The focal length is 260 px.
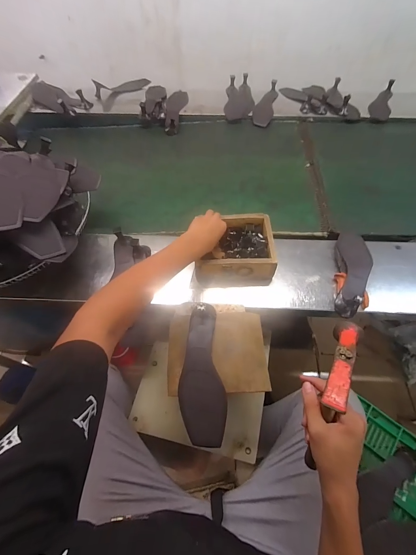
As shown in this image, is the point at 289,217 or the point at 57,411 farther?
the point at 289,217

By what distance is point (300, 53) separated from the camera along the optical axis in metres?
1.500

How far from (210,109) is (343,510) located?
1.156 m

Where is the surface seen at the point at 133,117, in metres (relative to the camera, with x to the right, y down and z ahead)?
(-0.277, -0.597, 0.984)

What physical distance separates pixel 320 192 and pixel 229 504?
0.785 m

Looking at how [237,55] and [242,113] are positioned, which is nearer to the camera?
[242,113]

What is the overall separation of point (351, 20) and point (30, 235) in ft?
6.313

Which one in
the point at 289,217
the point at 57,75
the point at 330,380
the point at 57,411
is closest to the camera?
the point at 57,411

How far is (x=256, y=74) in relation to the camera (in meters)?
1.578

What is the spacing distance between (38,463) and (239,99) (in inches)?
47.20

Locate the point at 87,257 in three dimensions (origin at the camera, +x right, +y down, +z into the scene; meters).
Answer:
(-0.304, -0.049, 0.663)

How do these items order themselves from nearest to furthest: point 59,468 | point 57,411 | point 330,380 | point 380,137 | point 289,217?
1. point 59,468
2. point 57,411
3. point 330,380
4. point 289,217
5. point 380,137

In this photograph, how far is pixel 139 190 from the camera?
0.803 metres

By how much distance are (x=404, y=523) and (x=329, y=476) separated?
448 mm

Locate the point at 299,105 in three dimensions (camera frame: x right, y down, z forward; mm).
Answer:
(343, -649, 993)

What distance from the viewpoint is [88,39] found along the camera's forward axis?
1530mm

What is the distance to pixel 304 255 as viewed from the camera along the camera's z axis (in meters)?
0.652

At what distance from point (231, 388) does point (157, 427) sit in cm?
22.4

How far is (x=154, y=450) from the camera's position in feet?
2.250

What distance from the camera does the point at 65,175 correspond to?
589 millimetres

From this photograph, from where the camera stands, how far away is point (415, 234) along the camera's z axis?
26.94 inches

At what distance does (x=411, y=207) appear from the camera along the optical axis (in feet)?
2.504

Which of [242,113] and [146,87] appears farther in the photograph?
[146,87]
